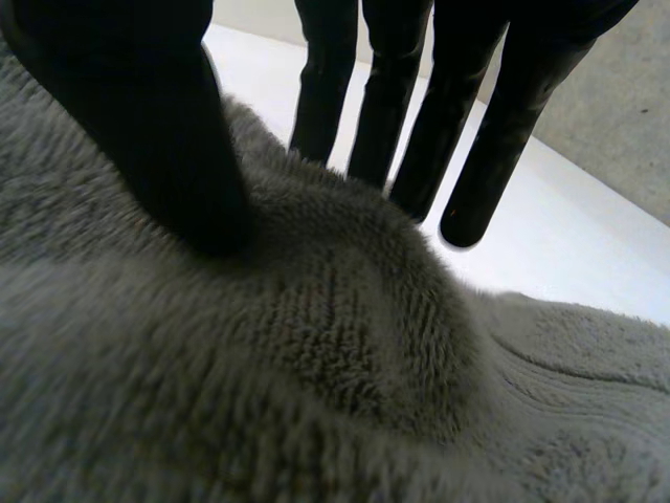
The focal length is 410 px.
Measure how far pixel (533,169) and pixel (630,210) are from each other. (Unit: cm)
13.0

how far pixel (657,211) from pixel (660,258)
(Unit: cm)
14.0

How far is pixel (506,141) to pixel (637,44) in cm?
60.7

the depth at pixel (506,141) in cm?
11.7

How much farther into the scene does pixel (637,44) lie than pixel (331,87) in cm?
39.6

